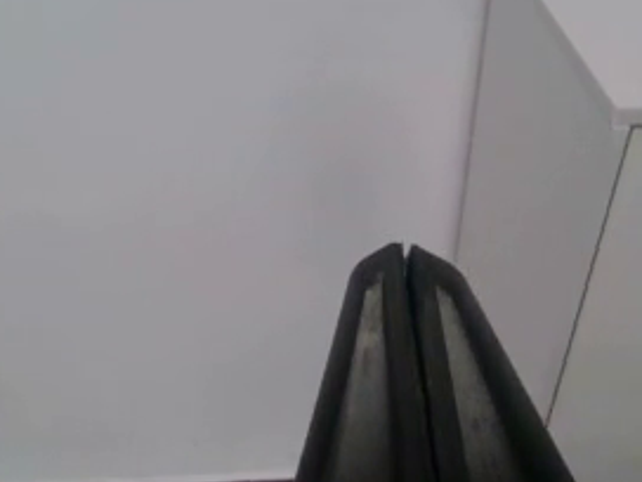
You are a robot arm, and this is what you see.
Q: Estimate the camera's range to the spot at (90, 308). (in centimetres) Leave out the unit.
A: 74.8
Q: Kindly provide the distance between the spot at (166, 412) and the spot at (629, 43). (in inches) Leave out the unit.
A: 24.8
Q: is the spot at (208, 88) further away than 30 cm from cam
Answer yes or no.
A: yes
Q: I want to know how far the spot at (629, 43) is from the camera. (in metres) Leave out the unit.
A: 0.387
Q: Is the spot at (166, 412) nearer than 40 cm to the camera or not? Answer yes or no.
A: no
